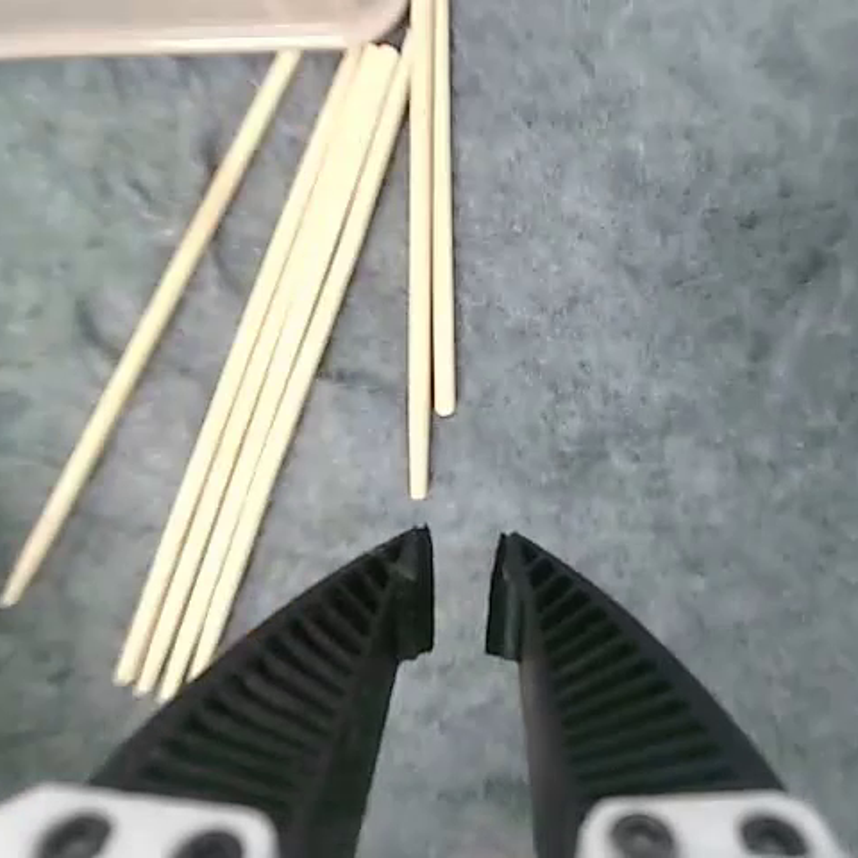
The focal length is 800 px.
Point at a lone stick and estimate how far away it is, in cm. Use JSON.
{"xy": [154, 338], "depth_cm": 23.2}
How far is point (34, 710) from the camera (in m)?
0.25
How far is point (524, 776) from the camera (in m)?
0.24
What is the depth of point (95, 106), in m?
0.23
